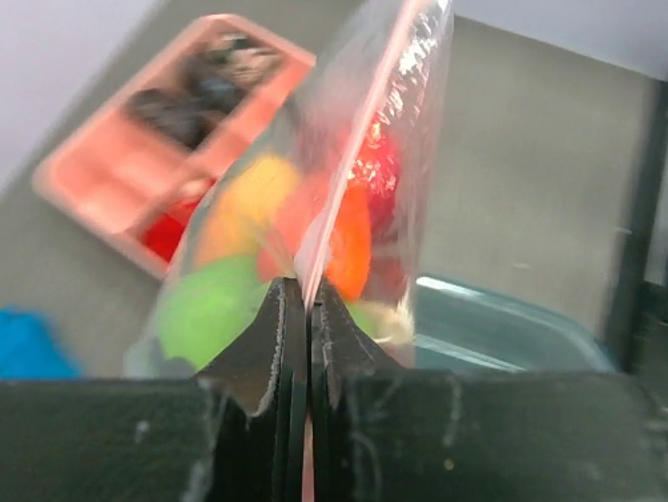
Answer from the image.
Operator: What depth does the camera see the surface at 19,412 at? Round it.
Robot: Roughly 3 cm.
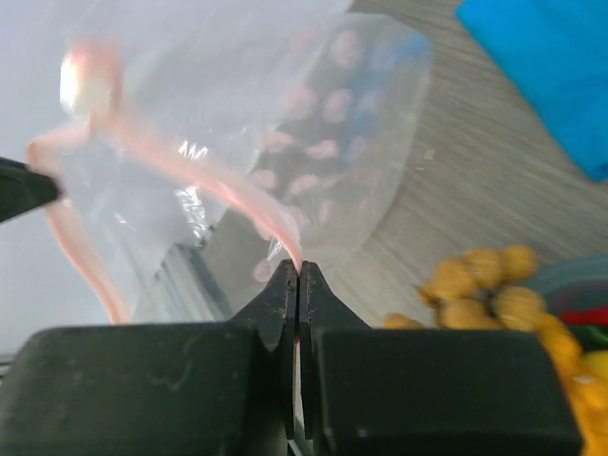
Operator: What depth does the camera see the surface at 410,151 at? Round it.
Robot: Roughly 41 cm.
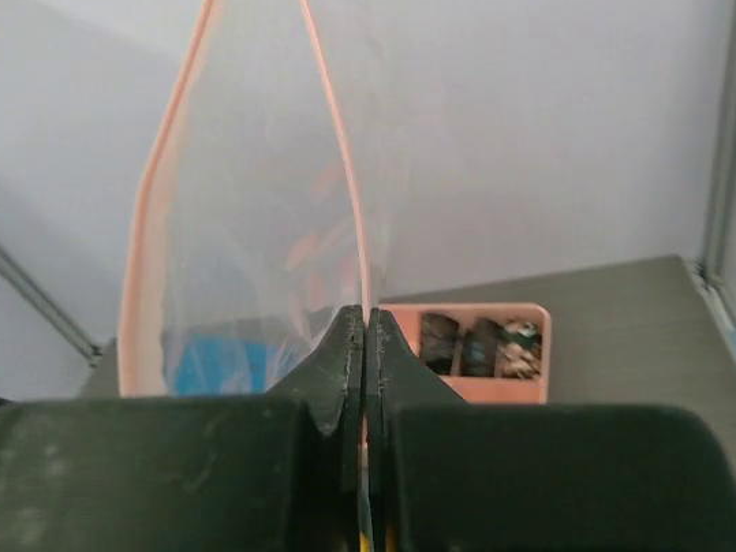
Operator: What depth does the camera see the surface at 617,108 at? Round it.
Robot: Roughly 68 cm.
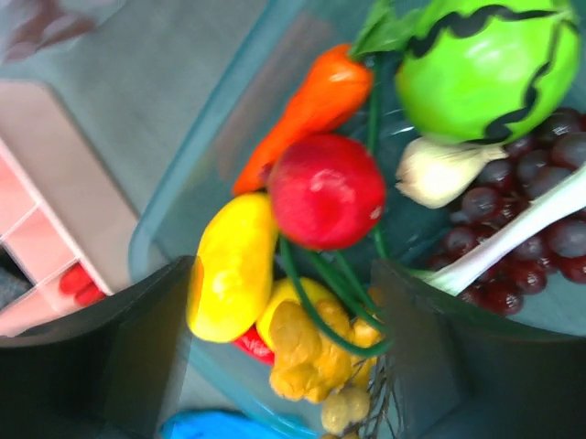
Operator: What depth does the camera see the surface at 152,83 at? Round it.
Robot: Roughly 31 cm.
